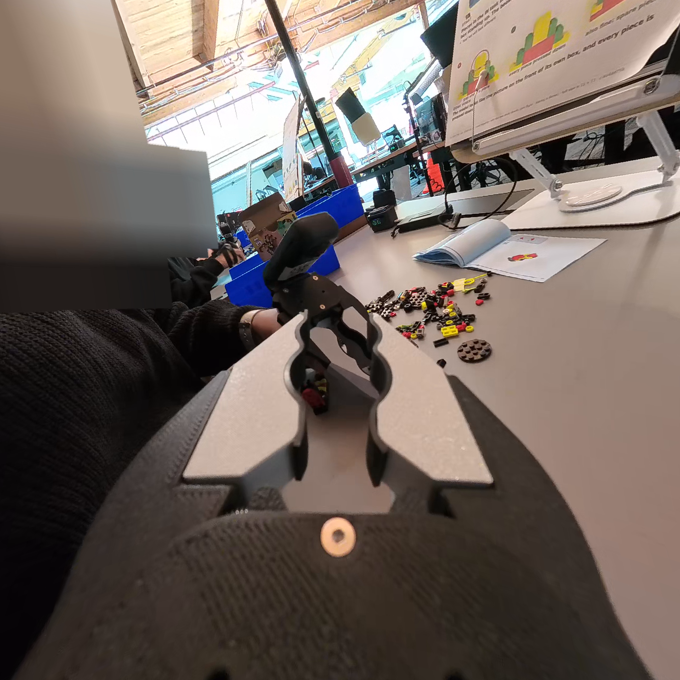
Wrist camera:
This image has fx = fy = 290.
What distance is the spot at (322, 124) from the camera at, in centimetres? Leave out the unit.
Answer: 163.6
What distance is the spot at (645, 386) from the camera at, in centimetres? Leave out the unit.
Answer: 19.7
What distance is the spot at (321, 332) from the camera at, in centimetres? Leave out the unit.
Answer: 29.0
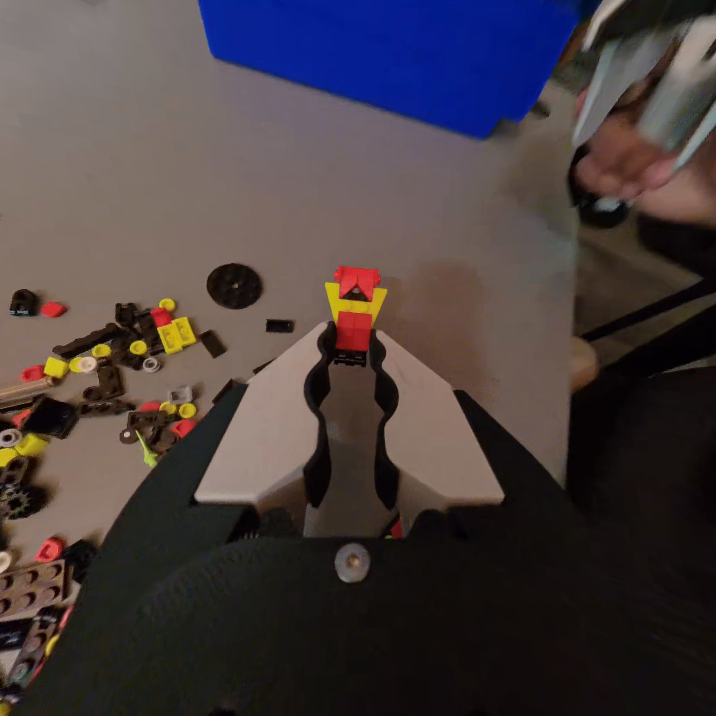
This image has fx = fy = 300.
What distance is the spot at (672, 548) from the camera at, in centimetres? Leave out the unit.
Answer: 15.0
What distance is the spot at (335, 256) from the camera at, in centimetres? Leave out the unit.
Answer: 21.9
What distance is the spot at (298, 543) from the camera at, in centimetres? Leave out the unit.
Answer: 5.2
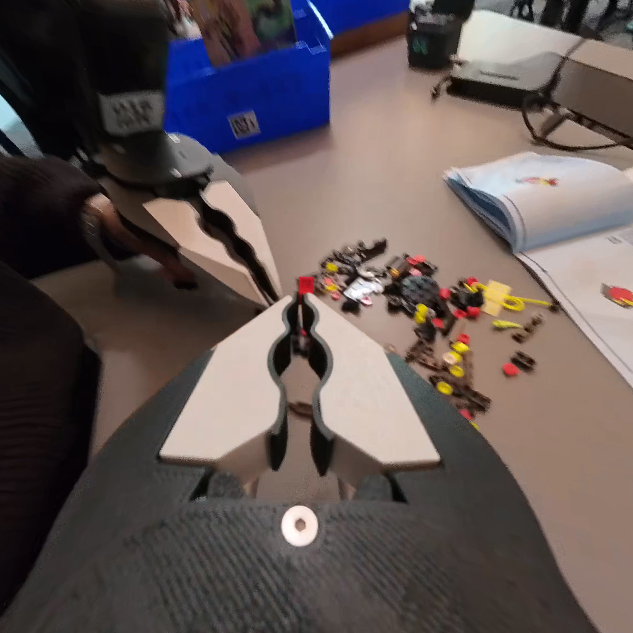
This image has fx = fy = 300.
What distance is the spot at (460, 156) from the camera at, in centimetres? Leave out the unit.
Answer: 37.4
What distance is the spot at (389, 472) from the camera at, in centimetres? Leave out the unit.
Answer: 6.3
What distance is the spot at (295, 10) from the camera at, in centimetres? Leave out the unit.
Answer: 56.9
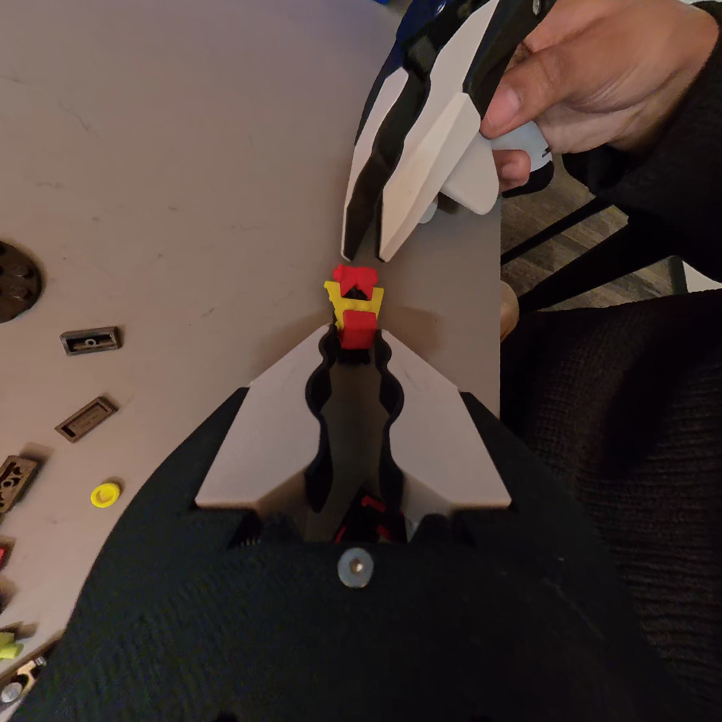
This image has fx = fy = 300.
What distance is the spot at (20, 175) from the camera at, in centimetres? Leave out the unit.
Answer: 11.7
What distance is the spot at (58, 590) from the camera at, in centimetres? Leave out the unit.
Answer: 10.1
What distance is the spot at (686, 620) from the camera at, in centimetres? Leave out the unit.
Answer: 13.0
